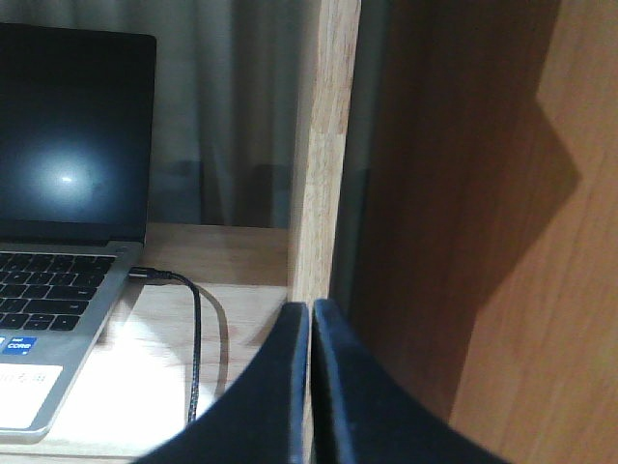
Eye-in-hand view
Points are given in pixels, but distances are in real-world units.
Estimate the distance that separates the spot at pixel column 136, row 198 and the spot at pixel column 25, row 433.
approximately 26.2 centimetres
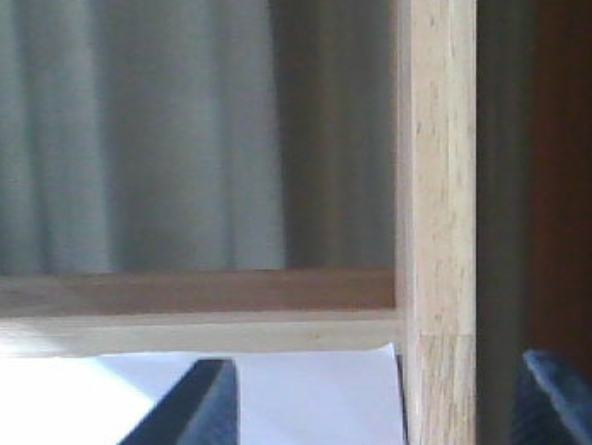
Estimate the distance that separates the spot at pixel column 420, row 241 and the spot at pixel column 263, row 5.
approximately 43.7 centimetres
